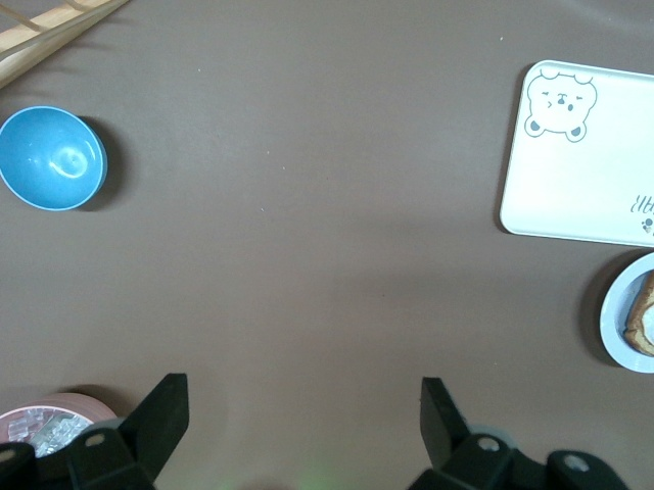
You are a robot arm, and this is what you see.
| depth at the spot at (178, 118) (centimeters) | 57.1 |
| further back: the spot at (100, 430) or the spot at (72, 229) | spot at (72, 229) |
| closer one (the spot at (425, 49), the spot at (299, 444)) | spot at (425, 49) |
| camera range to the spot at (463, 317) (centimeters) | 66.9 |
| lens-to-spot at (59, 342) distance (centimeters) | 61.5 |
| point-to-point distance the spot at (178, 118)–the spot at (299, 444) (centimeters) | 56.6 |
